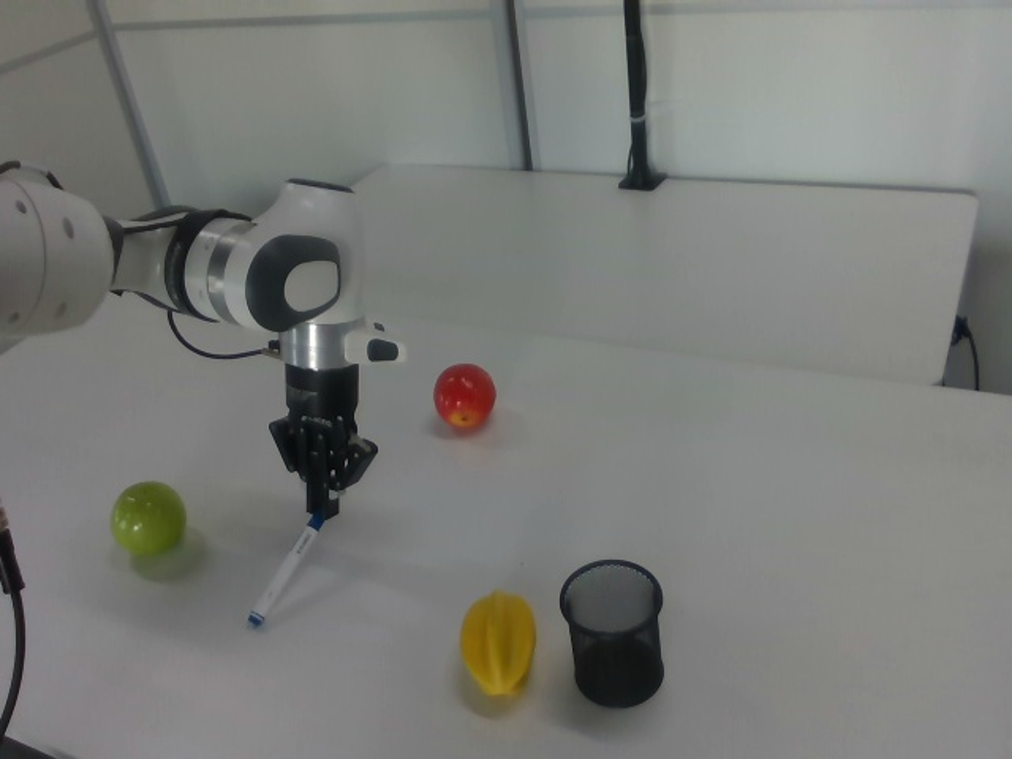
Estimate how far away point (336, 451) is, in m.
1.01
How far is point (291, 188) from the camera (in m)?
0.90
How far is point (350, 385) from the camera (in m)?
0.99
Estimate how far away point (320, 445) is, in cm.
100.5
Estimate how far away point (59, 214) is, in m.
0.65
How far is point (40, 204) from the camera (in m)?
0.64
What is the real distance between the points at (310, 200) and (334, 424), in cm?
23.7
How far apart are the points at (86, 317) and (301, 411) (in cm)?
31.8
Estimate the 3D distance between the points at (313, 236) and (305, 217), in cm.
1.9
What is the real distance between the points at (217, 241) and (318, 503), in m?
0.33
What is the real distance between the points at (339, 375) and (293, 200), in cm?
18.3
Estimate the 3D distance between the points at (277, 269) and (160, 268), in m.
0.12
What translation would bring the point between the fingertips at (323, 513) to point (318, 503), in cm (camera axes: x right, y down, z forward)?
-0.6, -1.0, 0.3
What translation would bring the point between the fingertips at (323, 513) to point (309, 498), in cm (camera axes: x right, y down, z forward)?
-1.4, -1.7, -1.0
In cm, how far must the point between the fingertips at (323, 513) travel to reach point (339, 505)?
2.5
